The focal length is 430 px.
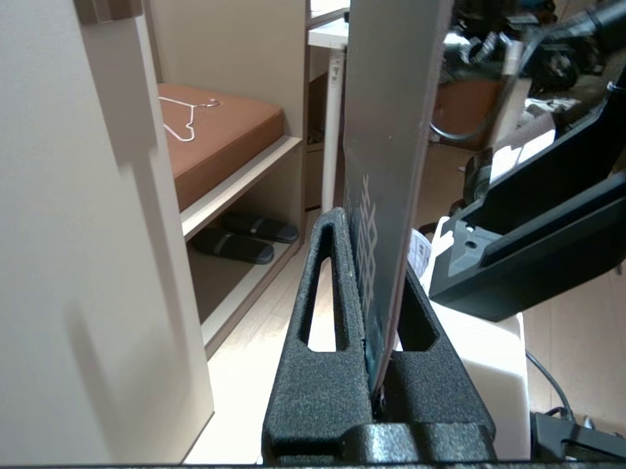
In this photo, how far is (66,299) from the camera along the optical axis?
0.531 meters

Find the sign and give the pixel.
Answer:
(392,130)

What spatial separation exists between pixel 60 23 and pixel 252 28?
32.43 inches

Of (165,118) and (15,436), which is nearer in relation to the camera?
(15,436)

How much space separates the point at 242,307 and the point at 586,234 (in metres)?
1.146

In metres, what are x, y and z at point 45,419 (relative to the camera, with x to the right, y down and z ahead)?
(-0.345, 0.239, 0.545)

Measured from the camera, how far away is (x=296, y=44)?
1.125 metres

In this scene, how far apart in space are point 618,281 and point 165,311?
152.7cm

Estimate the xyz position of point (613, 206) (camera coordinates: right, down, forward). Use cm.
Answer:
(14.0, -1.3, 19.9)

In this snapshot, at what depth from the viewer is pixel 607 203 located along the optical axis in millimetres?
201

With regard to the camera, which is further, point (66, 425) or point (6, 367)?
point (66, 425)

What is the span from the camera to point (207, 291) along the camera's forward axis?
4.201ft

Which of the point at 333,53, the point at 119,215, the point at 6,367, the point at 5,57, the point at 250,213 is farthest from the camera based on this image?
the point at 250,213

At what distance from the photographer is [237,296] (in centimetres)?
128.5

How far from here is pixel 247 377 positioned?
3.689ft

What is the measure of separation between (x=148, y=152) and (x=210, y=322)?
716 millimetres

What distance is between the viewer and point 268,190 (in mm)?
1461

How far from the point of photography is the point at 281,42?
1144 mm
